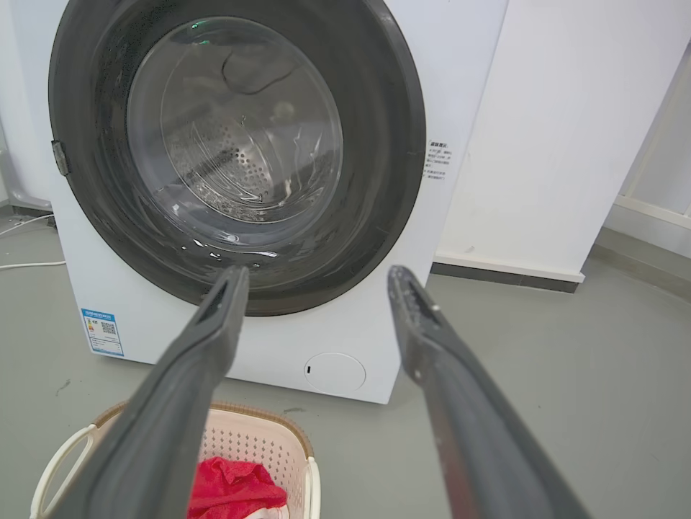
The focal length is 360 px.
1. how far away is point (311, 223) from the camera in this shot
Roughly 50.9 cm.
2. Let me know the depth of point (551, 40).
Roughly 93.0 cm.
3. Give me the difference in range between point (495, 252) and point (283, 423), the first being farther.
Roughly 73.5 cm.
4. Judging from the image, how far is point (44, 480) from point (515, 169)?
Roughly 124.2 cm.
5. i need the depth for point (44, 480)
Roughly 35.8 cm.
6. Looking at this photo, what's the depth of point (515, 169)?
Roughly 109.7 cm.
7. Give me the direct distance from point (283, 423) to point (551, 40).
Roughly 110.0 cm.
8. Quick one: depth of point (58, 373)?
Roughly 67.9 cm.
